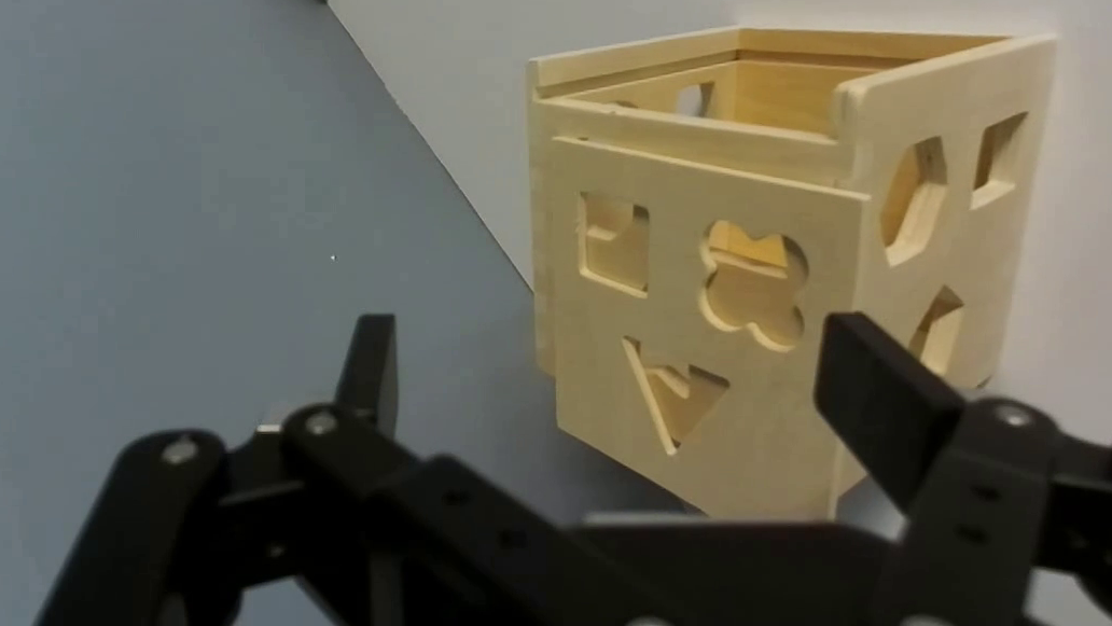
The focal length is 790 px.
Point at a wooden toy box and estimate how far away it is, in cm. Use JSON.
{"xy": [802, 204], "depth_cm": 23.7}
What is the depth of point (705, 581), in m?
0.086
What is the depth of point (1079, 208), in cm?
30.1
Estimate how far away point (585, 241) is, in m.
0.321
